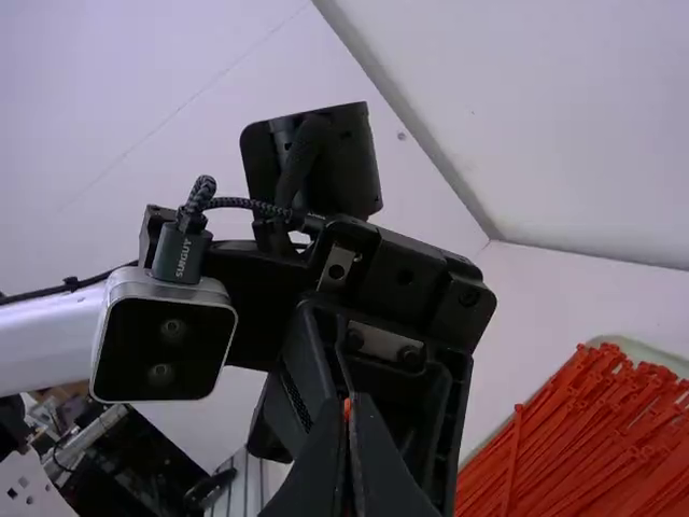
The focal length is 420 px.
### The spot at pixel column 148, row 141 — depth in centimeters?
approximately 74.7 centimetres

### Give me the depth of the spot at pixel column 613, row 96. (in centimeters)
approximately 46.7 centimetres

### Distance, the spot at pixel column 613, row 96 to the spot at pixel column 184, row 42 in centimeters?
approximately 67.7 centimetres

